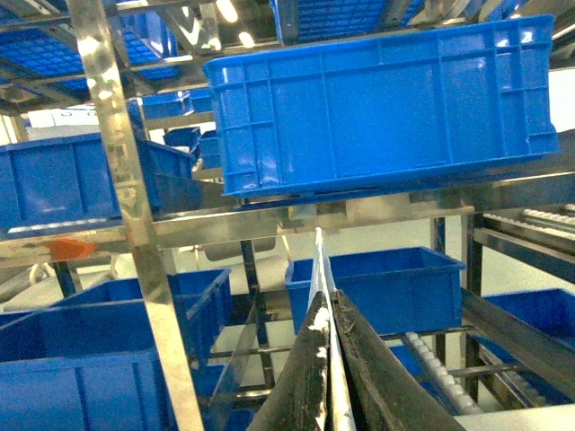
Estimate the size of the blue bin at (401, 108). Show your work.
True size ≈ 39.8 cm
Endpoints: (218, 132), (547, 89)
Size in pixels = √((547 − 218)² + (132 − 89)²) = 332 px
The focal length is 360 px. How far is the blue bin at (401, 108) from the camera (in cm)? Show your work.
Distance = focal length × true size / size in pixels = 360 × 39.8 / 332 = 43.2 cm
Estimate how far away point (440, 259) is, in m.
1.027
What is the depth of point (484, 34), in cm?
42.4
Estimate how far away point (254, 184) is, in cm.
43.8
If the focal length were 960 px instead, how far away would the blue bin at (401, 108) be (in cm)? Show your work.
Distance = focal length × true size / size in pixels = 960 × 39.8 / 332 = 115.1 cm
